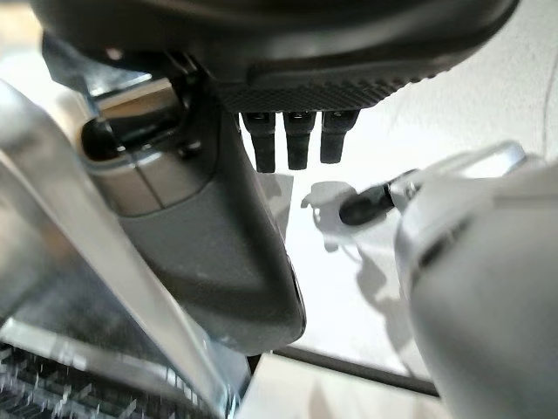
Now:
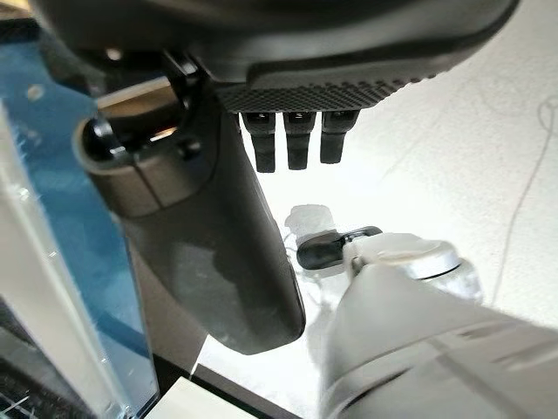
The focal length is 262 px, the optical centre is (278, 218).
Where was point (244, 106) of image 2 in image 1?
on the gripper
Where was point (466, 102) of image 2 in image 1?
hidden
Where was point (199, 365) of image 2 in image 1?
hidden
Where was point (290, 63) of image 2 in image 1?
on the gripper
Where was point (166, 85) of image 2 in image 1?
on the gripper
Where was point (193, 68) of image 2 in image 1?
on the gripper
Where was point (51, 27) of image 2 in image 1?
on the gripper
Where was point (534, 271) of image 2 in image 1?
out of view
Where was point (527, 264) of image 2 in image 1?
out of view
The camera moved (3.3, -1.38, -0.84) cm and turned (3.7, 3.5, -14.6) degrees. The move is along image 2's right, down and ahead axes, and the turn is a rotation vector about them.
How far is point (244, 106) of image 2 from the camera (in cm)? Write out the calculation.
In image 1: it moves with the camera, so can't triangulate
Estimated depth ≈ 8.2 cm
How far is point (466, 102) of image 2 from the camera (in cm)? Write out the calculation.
In image 1: hidden, so can't triangulate
Estimated depth ≈ 58.4 cm
